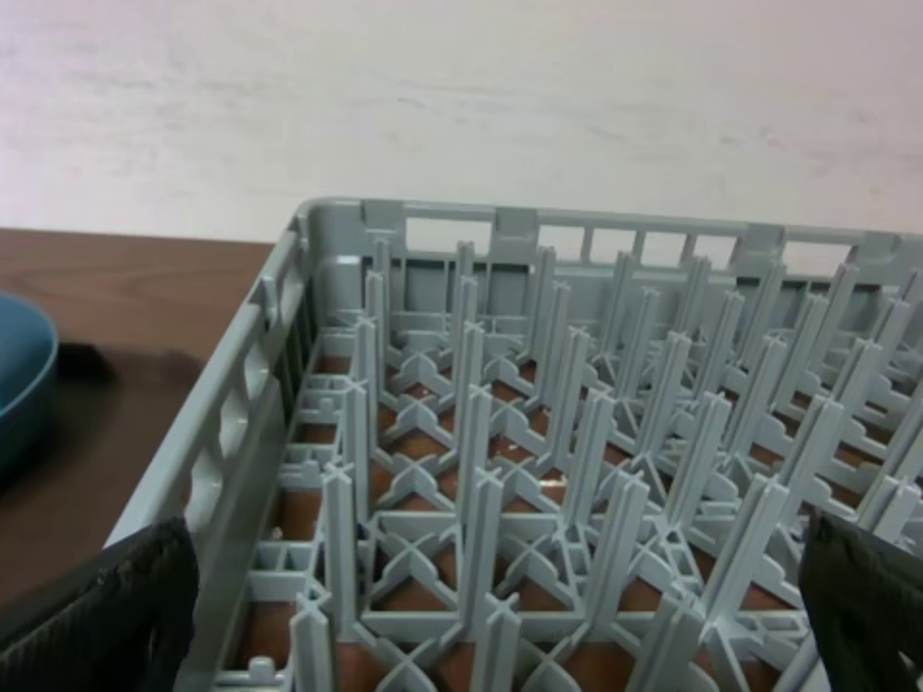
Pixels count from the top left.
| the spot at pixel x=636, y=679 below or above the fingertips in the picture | Below. |
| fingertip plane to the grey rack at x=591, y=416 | 17 centimetres. |
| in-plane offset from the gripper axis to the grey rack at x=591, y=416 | Right: 5 centimetres and down: 7 centimetres. |
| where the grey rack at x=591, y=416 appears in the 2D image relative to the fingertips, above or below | Above. |
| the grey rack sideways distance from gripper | Right: 5 centimetres. |
